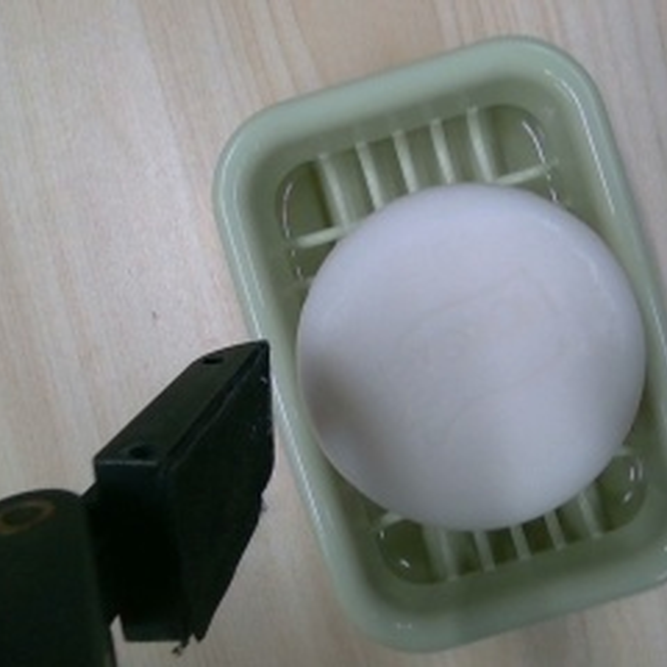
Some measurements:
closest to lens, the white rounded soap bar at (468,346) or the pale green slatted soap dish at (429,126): white rounded soap bar
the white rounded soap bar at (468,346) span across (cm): 6.1
